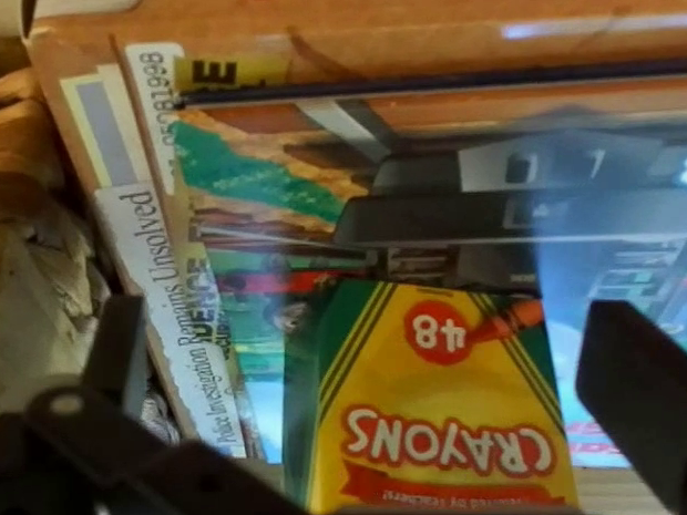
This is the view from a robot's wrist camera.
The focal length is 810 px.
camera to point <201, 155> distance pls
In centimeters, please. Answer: Somewhere near 21.2 cm.
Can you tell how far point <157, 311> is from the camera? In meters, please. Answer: Maybe 0.296 m.
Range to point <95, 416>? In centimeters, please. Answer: It's roughly 10.9 cm from the lens.
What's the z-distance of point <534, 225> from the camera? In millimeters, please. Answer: 246 mm, roughly.
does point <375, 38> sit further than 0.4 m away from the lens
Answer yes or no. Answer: No.
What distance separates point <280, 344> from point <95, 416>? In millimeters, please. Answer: Around 198 mm.
